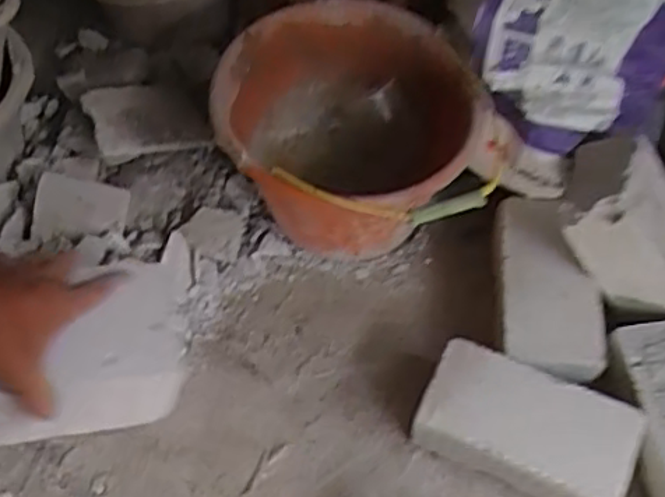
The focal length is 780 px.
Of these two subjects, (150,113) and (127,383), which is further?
(150,113)

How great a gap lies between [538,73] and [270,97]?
12.20 inches

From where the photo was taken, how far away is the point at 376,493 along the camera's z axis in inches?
31.15

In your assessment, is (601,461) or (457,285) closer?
(601,461)

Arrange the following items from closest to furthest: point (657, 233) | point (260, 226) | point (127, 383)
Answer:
point (127, 383) < point (657, 233) < point (260, 226)

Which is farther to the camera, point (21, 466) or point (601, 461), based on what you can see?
point (21, 466)

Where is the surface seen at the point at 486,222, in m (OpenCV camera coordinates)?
(0.181, -0.030, 0.915)

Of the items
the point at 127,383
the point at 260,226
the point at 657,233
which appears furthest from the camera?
the point at 260,226

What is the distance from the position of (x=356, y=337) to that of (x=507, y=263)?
0.19m

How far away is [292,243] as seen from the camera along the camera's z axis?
92.6 centimetres

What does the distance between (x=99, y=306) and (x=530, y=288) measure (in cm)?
45.3

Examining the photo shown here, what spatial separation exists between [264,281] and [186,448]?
0.21 meters

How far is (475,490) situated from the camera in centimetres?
78.0

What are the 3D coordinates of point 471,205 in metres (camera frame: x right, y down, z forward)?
(0.130, -0.040, 0.733)

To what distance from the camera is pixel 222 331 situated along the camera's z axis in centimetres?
88.3

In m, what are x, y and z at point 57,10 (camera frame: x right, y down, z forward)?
(-0.381, -0.331, 1.086)

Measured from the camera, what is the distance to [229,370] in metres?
0.87

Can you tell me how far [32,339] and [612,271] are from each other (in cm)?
55.1

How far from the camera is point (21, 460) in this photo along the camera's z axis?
81.9cm

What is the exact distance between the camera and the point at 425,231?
93.6 centimetres

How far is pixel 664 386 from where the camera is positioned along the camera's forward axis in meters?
0.76

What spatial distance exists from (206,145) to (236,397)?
0.31m

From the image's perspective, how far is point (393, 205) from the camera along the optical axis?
715mm
